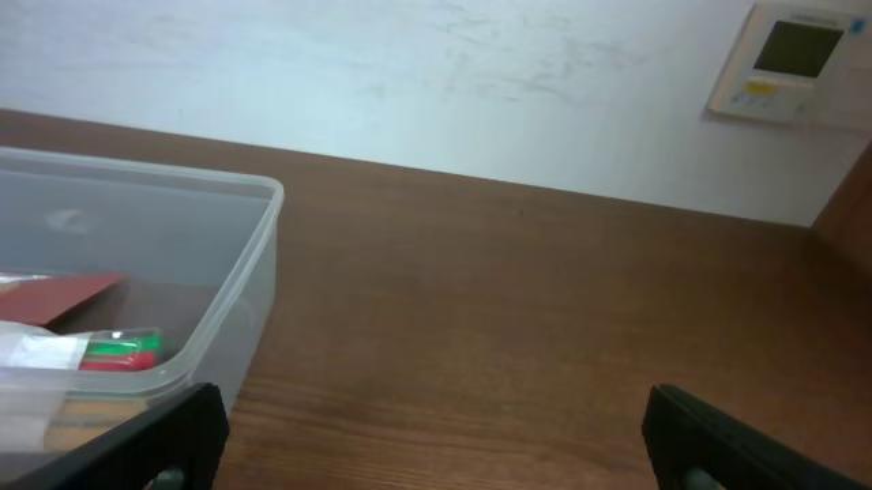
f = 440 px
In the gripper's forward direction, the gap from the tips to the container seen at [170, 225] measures 232 mm.
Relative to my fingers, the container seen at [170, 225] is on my left.
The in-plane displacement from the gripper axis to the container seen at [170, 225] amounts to 197 mm left and 53 mm down.
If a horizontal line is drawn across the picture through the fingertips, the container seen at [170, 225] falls above it.
